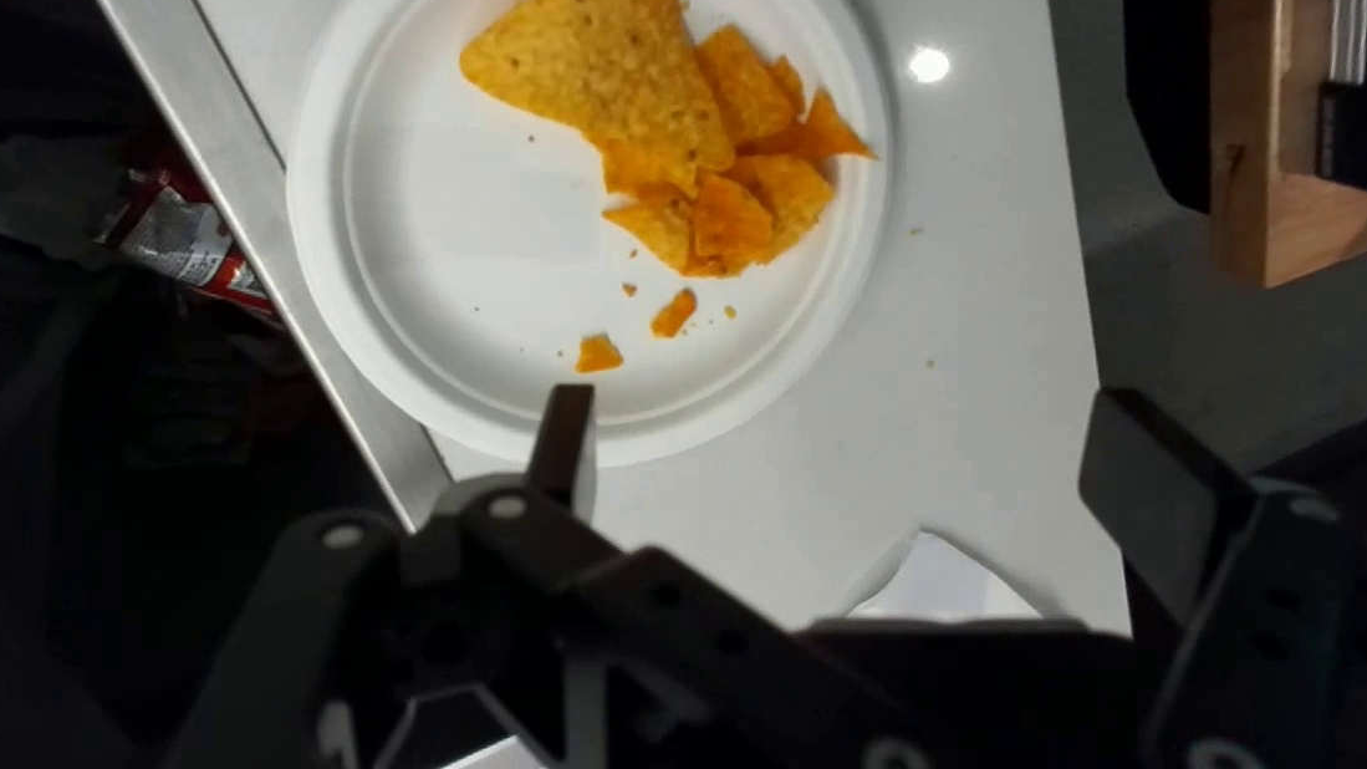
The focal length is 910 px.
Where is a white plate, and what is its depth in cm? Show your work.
Location: (468, 263)
Edge pixels: (289, 162), (886, 178)
Size in pixels = √((886 - 289)² + (178 - 162)²) = 597 px
Physical size ≈ 14.9 cm
Distance = focal length × physical size / size in pixels = 910 × 14.9 / 597 = 22.7 cm
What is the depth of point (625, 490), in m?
0.277
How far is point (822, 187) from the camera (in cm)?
23.8
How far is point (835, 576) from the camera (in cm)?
31.1
